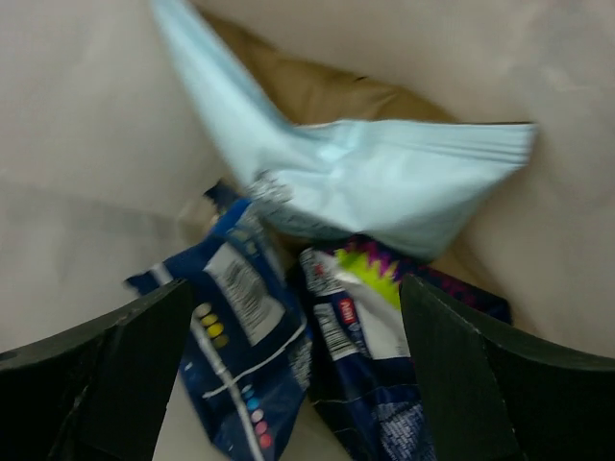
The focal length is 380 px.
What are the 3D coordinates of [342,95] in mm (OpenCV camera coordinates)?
(15, -63, 173)

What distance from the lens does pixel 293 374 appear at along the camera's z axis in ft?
0.637

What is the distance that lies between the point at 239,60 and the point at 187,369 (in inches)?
5.74

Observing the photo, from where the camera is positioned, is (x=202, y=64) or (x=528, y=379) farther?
(x=202, y=64)

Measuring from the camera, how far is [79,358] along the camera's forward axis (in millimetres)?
76

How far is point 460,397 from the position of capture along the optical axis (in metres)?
0.089

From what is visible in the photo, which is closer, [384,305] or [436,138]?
[436,138]

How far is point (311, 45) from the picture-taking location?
17.2cm

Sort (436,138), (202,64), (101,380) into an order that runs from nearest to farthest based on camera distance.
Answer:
(101,380), (436,138), (202,64)

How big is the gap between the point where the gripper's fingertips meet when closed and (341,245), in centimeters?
4.1

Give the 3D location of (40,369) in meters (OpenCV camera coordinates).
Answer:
(-0.047, 0.024, 0.066)

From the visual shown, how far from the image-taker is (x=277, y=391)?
7.41 inches

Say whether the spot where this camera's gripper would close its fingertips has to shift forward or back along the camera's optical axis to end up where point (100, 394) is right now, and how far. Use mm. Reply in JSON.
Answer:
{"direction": "back", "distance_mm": 66}

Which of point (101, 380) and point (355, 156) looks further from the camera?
point (355, 156)

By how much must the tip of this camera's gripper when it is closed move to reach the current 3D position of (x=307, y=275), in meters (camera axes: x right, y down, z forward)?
(0.004, 0.003, 0.053)

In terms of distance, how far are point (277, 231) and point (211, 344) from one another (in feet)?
0.203

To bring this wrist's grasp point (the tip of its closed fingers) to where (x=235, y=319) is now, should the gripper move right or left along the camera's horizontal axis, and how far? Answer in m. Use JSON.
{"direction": "left", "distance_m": 0.028}

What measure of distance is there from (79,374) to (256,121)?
0.114 m

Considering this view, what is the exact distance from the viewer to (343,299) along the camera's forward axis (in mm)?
192

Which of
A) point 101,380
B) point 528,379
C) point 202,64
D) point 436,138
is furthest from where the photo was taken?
point 202,64

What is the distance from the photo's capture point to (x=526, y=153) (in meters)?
0.114

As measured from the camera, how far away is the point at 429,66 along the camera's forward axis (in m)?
0.138

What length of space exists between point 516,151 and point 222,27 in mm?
141

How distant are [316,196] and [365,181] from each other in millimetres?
21

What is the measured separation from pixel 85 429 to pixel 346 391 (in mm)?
153

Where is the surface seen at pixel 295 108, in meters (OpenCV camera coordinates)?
(-0.007, -0.061, 0.186)

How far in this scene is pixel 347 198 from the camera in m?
0.151
